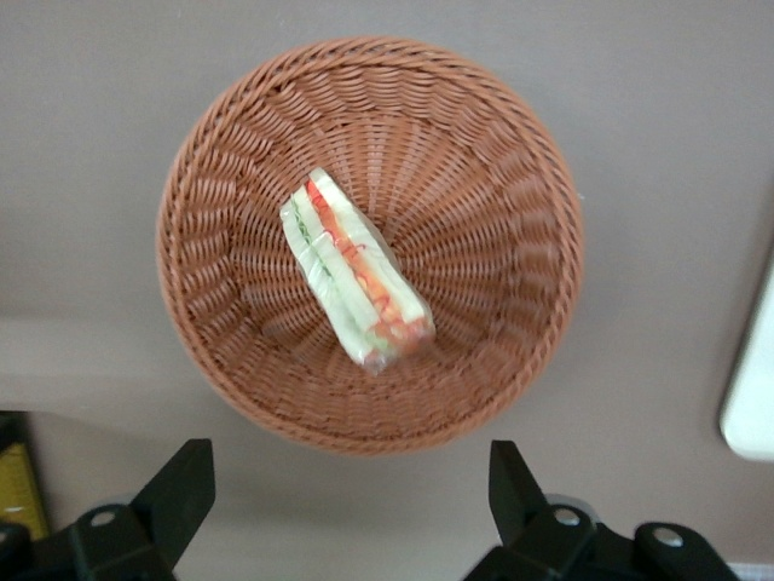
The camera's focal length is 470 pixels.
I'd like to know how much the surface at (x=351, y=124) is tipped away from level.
1 deg.
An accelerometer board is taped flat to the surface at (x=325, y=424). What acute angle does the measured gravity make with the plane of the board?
27 deg.
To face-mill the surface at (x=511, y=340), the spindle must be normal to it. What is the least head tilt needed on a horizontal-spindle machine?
29 deg.
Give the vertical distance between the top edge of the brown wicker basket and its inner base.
45 millimetres.
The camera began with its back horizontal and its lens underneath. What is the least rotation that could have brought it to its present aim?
17 deg.
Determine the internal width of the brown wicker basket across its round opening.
272 millimetres.
